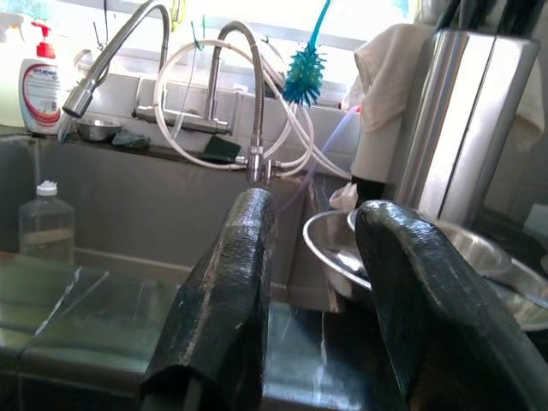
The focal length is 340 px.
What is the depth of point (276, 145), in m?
0.646
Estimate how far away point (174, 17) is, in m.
0.599
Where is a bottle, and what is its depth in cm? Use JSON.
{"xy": [46, 218], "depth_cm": 57.1}
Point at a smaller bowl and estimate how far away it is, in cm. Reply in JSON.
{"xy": [92, 128], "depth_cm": 63.7}
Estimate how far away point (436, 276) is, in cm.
6.2
